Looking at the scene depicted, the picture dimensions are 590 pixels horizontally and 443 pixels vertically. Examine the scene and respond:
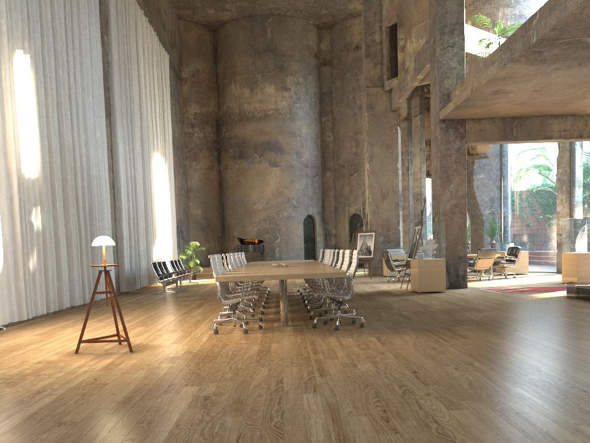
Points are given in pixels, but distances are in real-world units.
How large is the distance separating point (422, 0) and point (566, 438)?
16.3 metres

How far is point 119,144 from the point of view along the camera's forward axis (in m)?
15.2

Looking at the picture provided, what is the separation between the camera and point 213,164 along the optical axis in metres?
27.9

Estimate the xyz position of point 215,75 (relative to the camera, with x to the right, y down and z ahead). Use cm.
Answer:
(-385, -698, 2858)

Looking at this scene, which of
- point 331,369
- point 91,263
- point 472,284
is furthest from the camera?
point 472,284

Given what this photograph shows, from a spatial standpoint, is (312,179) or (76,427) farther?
(312,179)

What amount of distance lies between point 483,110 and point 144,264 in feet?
33.7

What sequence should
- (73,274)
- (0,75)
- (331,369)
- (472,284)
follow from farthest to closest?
(472,284) > (73,274) > (0,75) > (331,369)

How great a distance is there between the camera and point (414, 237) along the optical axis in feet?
142

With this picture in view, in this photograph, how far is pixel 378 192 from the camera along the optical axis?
20.2 metres

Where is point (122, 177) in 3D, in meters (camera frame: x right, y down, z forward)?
(-4.56, -1.14, 15.34)

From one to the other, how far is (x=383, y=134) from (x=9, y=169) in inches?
542

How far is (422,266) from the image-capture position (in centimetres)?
1225

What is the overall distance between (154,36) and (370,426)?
19566mm

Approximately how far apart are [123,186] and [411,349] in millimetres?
11406

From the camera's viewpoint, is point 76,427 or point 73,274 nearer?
point 76,427

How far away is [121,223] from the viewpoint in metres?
15.0

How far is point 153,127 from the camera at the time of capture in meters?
19.4

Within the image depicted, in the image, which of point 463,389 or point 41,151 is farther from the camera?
point 41,151

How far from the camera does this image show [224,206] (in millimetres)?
27988

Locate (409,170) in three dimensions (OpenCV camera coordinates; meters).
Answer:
(4.20, -1.83, 21.29)

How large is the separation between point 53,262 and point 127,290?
499 centimetres

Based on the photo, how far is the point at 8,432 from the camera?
339 centimetres
